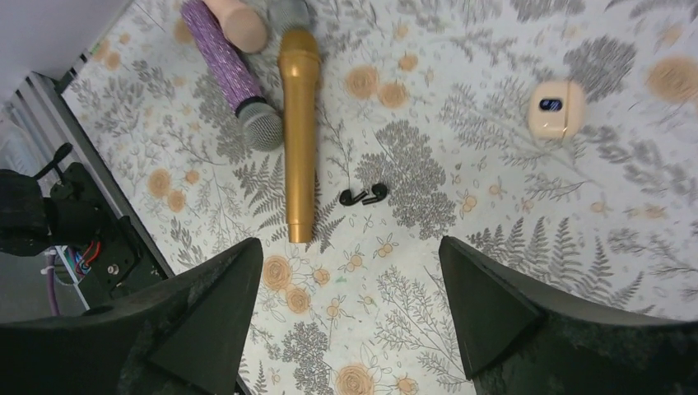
[request] If the gripper is at the image centre, which way, left or right, must it move in the image to get away from the purple glitter microphone at [234, 78]?
[reply] Right
[request] Suppose the image is cut down the middle and the two halves trade places. Would the purple glitter microphone at [234, 78] then sit in the left-hand half?
[reply] No
